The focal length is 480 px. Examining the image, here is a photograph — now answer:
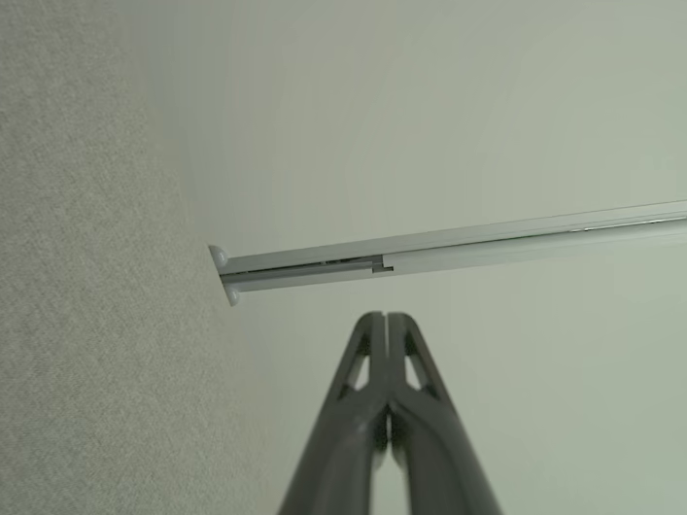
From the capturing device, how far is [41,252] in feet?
0.719

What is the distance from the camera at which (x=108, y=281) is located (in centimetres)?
26.2

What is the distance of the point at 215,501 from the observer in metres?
0.327

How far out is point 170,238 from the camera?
1.137 ft

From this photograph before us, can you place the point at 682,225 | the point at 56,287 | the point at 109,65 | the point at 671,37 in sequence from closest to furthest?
the point at 56,287
the point at 109,65
the point at 671,37
the point at 682,225

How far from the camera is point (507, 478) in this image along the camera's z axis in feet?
3.334

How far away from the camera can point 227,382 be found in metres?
0.397

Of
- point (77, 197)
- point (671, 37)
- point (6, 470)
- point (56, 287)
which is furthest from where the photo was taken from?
point (671, 37)

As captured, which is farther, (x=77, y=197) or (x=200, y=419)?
(x=200, y=419)

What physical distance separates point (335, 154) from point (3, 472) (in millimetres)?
597

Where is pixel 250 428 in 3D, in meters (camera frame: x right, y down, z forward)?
(-0.082, 0.152, 0.424)

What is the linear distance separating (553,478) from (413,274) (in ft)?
2.107

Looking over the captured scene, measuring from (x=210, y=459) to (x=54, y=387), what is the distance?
154mm

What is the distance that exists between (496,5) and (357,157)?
270 millimetres

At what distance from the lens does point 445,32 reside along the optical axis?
632 mm

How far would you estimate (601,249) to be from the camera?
2.430 ft

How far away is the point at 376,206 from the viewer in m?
0.748

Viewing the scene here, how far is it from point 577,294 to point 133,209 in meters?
0.741

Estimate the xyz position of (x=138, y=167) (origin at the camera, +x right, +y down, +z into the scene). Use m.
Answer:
(-0.130, -0.057, 0.323)

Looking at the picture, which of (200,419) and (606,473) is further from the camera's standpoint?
(606,473)

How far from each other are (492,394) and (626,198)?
17.62 inches

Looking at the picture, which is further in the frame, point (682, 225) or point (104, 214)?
point (682, 225)

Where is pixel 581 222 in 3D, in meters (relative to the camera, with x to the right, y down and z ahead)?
(0.385, -0.059, 0.737)
